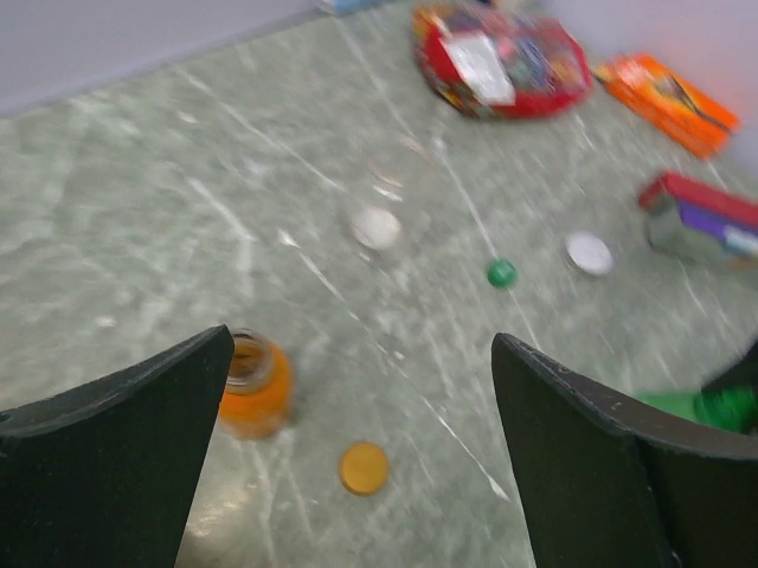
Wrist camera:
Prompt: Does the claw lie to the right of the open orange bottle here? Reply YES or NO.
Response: YES

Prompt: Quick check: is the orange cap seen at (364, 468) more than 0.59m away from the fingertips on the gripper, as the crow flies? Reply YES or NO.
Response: NO

